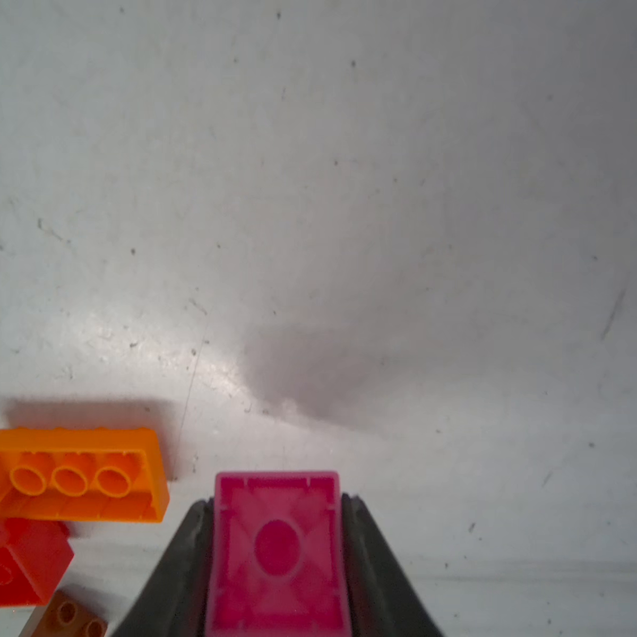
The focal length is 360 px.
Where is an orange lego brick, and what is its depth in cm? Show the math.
Position in the image: (58, 474)
Endpoints: (69, 430), (69, 520)
Apparent span = 520 - 430 = 90 px
True span: about 3.3 cm
Distance from the camera = focal length * true span / apparent span = 360 * 3.3 / 90 = 13.2 cm
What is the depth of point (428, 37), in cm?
8.6
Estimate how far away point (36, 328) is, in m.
0.120
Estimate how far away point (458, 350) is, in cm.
11.3
